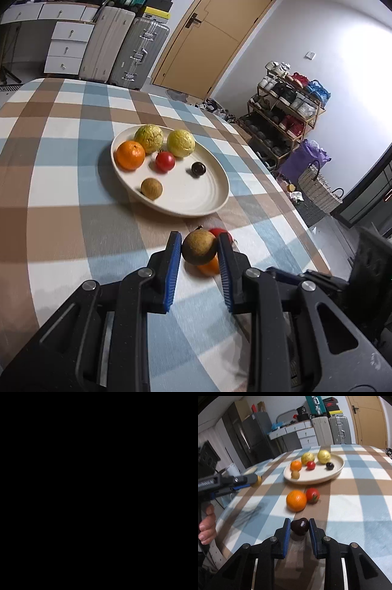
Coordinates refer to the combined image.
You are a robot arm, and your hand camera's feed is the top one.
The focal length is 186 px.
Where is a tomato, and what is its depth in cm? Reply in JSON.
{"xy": [165, 161], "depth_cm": 27.7}
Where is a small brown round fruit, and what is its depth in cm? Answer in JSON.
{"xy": [198, 247], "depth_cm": 11.5}
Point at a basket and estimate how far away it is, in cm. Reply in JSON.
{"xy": [316, 186], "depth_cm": 107.8}
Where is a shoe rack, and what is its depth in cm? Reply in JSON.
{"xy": [288, 112], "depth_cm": 160.4}
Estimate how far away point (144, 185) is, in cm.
22.6
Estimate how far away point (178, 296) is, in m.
0.170
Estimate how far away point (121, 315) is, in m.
0.053
